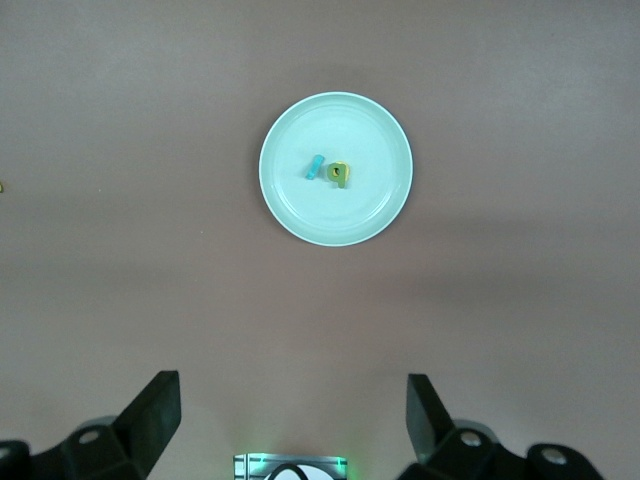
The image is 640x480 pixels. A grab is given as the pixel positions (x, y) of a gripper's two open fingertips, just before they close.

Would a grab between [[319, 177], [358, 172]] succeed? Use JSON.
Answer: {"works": true}

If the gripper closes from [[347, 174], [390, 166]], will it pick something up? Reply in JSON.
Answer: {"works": false, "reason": "finger_hits_object"}

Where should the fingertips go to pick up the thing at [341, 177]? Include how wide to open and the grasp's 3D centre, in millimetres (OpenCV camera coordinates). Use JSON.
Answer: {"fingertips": [[333, 199], [342, 148]], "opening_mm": 68, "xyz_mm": [20, -90, 520]}

